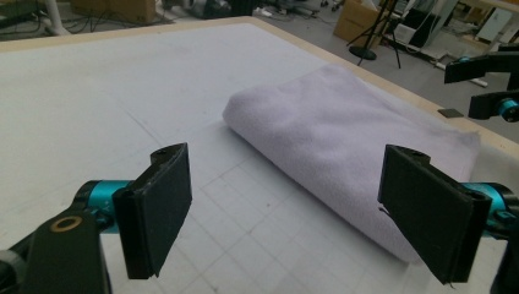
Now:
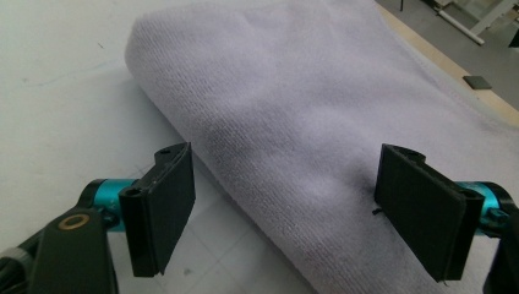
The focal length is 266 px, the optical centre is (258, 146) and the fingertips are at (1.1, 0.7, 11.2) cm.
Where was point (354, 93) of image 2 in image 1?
[341, 118]
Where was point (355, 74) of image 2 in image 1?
[341, 109]
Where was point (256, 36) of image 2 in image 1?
[286, 97]
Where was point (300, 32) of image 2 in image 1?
[308, 92]
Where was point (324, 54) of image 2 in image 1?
[322, 101]
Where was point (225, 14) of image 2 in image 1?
[270, 88]
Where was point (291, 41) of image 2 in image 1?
[304, 97]
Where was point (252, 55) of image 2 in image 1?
[285, 105]
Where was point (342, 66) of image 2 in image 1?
[333, 106]
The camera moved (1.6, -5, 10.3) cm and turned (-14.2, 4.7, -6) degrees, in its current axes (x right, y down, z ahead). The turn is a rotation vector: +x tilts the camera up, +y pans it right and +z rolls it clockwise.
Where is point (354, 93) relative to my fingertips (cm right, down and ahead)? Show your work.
In image 1: (341, 118)
Lens distortion: small
With the camera's turn undone = (341, 118) rotated by (14.2, -4.7, 6) degrees = (327, 58)
Shift in y = 58 - 93 = -35 px
Pixels from centre = 58 - 146 = -88 px
Depth = (focal length · move down - pixels from centre · move ahead) / shift = (266 · (-5) - (-88) · 10.3) / (-35) = (-1330 - (-906.4)) / (-35) = -423.6 / (-35) = 12.1 cm
Right of the camera = (x - centre x) · depth / focal length = (354 - 258) · 12.1 / 266 = 4.4 cm
Down from the camera = (y - centre y) · depth / focal length = (93 - 146) · 12.1 / 266 = -2.4 cm
Offset = (right, down, depth) - fingertips = (4.4, -2.4, 12.1) - (1.1, 0.7, 11.2) = (3.3, -3.1, 0.9) cm
If I closed now, would that point be between the fingertips? no
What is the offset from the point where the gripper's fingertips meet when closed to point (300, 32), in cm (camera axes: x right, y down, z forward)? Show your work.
In image 1: (308, 92)
Lens distortion: small
With the camera's turn undone = (308, 92) rotated by (14.2, -4.7, 6) degrees = (298, 25)
Shift in y = 25 - 32 = -7 px, too small to triangulate
Depth by eye ≈ 14.3 cm
Right of the camera = (x - centre x) · depth / focal length = (300 - 258) · 14.3 / 266 = 2.3 cm
Down from the camera = (y - centre y) · depth / focal length = (32 - 146) · 14.3 / 266 = -6.1 cm
Offset = (right, down, depth) - fingertips = (2.3, -6.1, 14.3) - (1.1, 0.7, 11.2) = (1.2, -6.8, 3.1) cm
If I closed now, would that point be between the fingertips? no
